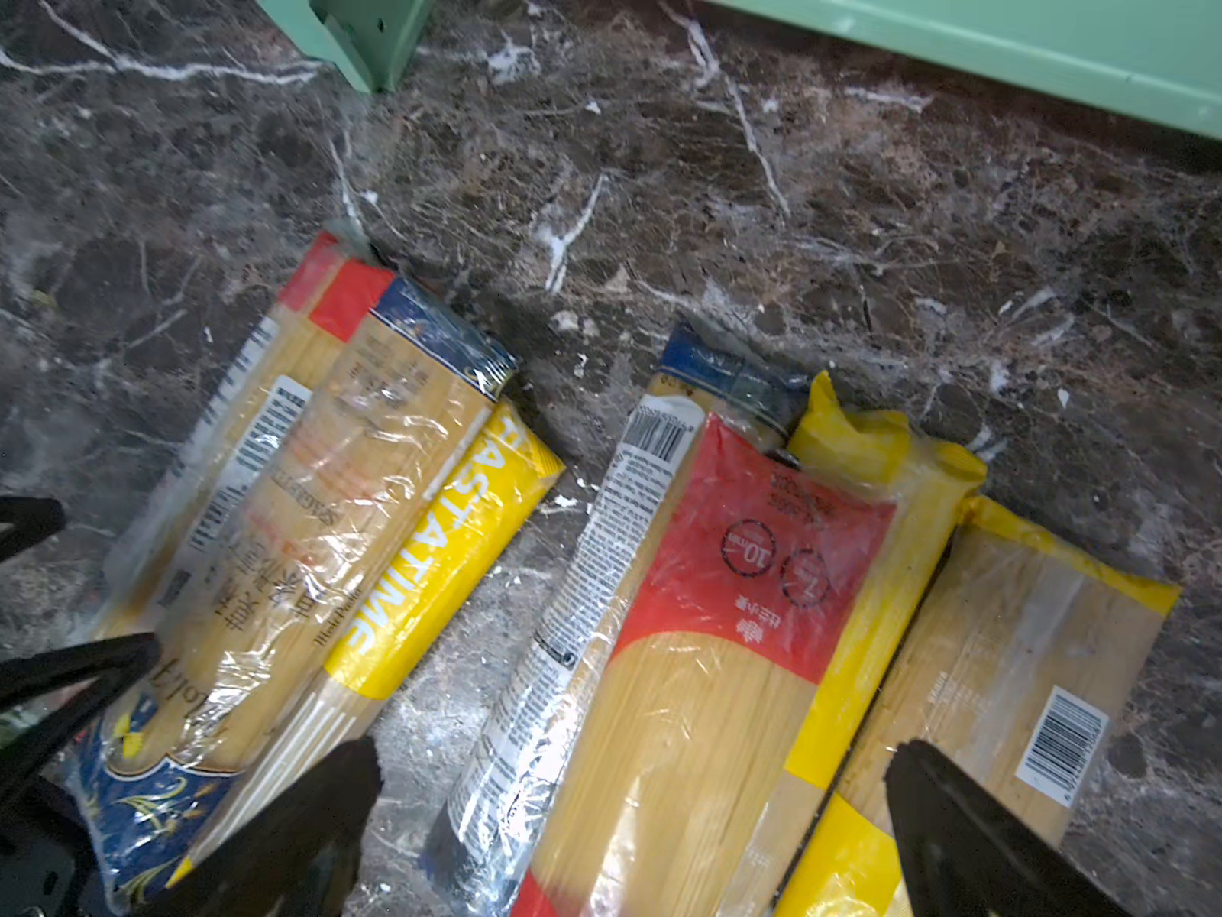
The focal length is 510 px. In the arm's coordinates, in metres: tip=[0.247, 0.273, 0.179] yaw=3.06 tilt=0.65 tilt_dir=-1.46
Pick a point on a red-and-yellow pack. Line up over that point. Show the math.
Red-and-yellow pack: pixel (703, 635)
Spot straight below the gripper: (663, 664)
Offset right in the image ~ 0.016 m
Offset up in the image ~ 0.011 m
Image right, in the arm's axes = (cos(yaw), sin(yaw)) = (cos(3.06), sin(3.06)) = (-0.997, 0.082)
Image up, in the arm's axes = (-sin(yaw), cos(yaw)) = (-0.082, -0.997)
Move = offset right * image right + offset up * image up = 0.016 * (-0.997, 0.082) + 0.011 * (-0.082, -0.997) = (-0.017, -0.010) m
Goal = tip + move = (0.247, 0.273) + (-0.017, -0.010) = (0.230, 0.263) m
Length of the move = sqrt((-0.017)**2 + (-0.010)**2) = 0.01972 m
Lined up before the move (within 0.02 m)? 0.01972 < 0.02, so yes
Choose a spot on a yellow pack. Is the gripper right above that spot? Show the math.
Yellow pack: pixel (1015, 650)
Spot straight below the gripper: (663, 664)
Offset right in the image ~ 0.145 m
Offset up in the image ~ 0.003 m
Image right, in the arm's axes = (cos(yaw), sin(yaw)) = (cos(3.06), sin(3.06)) = (-0.997, 0.082)
Image up, in the arm's axes = (-sin(yaw), cos(yaw)) = (-0.082, -0.997)
Move = offset right * image right + offset up * image up = 0.145 * (-0.997, 0.082) + 0.003 * (-0.082, -0.997) = (-0.145, 0.009) m
Goal = tip + move = (0.247, 0.273) + (-0.145, 0.009) = (0.102, 0.282) m
Length of the move = sqrt((-0.145)**2 + 0.009**2) = 0.145 m
Lined up (within 0.02 m)? 0.145 >= 0.02, so no
